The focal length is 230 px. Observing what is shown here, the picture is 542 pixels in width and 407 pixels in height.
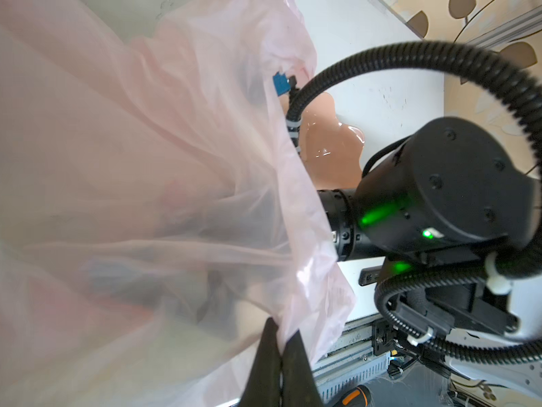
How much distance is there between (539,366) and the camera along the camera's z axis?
0.25m

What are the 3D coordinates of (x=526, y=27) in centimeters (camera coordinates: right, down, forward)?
(70.7, -45.4, 58.6)

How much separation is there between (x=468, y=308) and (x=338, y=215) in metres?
0.11

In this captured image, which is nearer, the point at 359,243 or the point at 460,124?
the point at 460,124

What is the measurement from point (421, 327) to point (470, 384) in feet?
2.61

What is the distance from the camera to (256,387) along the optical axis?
62 millimetres

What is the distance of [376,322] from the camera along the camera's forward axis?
1.646 feet

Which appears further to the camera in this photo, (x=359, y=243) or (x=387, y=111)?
(x=387, y=111)

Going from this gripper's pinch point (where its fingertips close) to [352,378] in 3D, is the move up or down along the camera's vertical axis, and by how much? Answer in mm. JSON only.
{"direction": "down", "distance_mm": 287}

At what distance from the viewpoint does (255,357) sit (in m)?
0.07

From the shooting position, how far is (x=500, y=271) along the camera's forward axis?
0.320ft

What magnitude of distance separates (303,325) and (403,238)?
0.237 ft

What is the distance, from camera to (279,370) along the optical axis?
70 mm

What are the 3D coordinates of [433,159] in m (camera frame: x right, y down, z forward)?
(0.073, -0.019, 0.098)

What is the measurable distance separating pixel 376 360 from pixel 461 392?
42.8cm

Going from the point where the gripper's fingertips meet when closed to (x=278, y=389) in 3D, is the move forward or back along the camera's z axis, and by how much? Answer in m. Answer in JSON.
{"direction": "back", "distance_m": 0.030}

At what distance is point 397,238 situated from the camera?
0.12 meters

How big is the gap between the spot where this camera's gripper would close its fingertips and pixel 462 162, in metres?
0.11

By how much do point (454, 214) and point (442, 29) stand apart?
0.85 meters

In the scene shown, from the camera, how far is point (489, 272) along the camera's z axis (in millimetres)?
103

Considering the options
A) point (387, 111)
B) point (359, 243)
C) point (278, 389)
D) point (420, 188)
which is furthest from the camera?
point (387, 111)

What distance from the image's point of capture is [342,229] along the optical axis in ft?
0.52

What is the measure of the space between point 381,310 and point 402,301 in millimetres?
19

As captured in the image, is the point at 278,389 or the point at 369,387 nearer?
the point at 278,389

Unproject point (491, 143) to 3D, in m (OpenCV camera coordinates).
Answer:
(0.106, -0.027, 0.103)

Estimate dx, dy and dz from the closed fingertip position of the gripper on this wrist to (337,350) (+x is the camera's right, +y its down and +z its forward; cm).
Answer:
(12.9, 22.3, 35.2)

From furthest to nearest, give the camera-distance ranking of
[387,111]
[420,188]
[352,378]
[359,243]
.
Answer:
[387,111] > [352,378] > [359,243] > [420,188]
